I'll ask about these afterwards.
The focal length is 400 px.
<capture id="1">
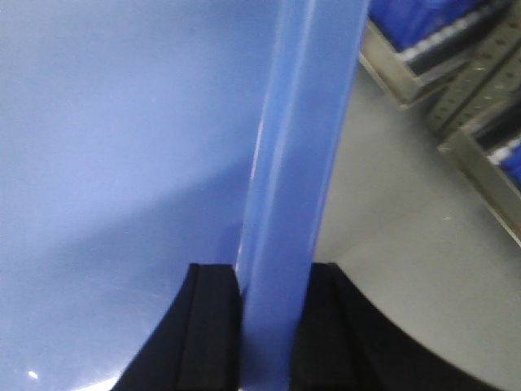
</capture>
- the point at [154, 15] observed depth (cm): 18.8
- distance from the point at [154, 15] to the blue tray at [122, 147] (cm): 6.5
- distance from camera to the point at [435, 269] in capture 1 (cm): 102.2
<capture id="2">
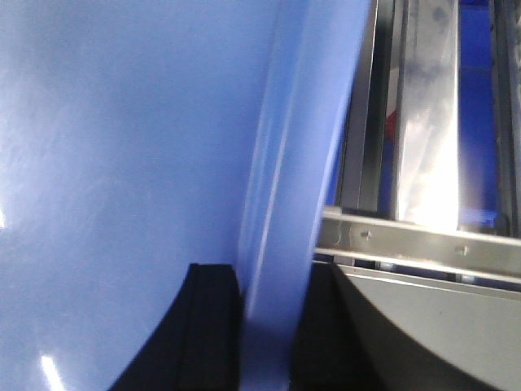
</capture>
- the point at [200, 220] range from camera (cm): 16.2
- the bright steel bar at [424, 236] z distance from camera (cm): 21.7
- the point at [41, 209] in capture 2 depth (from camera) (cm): 16.0
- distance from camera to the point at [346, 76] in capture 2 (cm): 8.8
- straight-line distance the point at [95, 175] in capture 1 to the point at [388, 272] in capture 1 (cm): 87.4
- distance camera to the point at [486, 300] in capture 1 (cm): 104.2
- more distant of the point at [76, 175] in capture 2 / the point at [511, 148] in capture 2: point at [511, 148] in capture 2
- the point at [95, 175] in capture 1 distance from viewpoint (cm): 17.3
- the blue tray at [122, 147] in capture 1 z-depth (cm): 17.2
